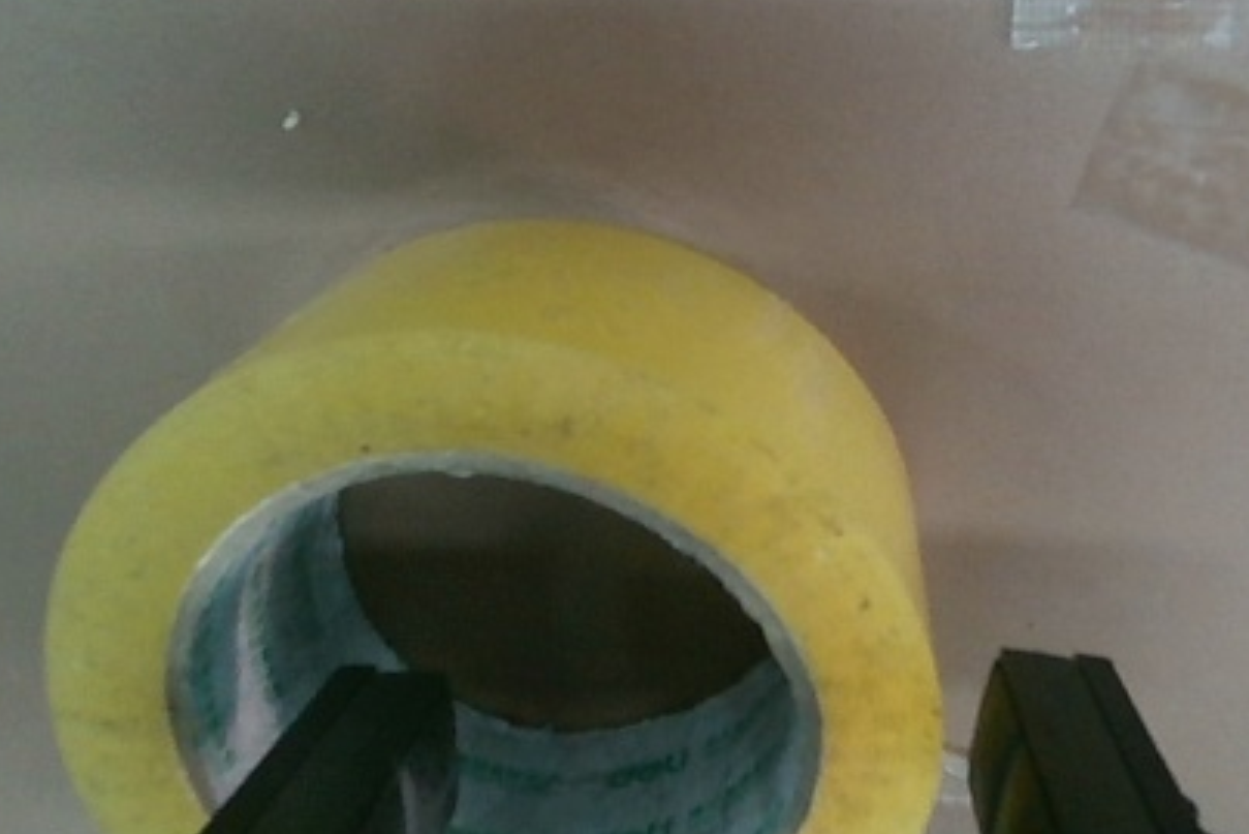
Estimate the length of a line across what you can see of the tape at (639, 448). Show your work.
Physical span ≈ 11.0 cm
Opposite edges: (48, 632), (925, 632)
Span in pixels = 925 - 48 = 877 px
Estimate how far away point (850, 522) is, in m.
0.141
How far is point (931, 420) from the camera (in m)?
0.187
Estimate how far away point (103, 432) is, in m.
0.191
